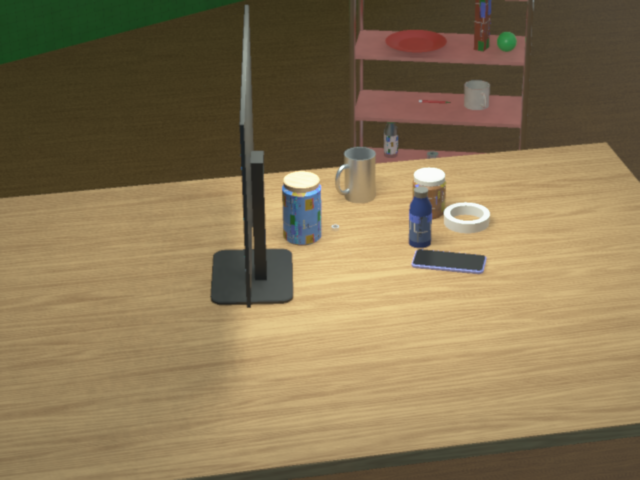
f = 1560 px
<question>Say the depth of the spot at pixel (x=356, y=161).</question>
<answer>3.50 m</answer>
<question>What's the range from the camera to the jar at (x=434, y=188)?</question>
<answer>3.44 m</answer>
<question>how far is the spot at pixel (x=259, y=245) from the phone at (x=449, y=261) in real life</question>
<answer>0.41 m</answer>
